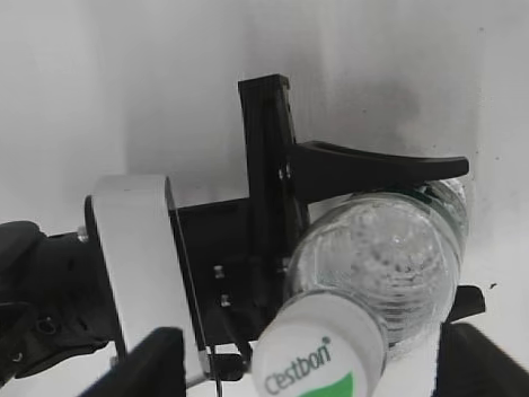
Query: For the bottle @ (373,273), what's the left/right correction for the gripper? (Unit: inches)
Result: right by 0.9 in
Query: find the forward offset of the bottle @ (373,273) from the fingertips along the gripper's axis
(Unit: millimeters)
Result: approx. 63 mm
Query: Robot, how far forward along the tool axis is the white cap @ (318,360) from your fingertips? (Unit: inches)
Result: approx. 0.4 in
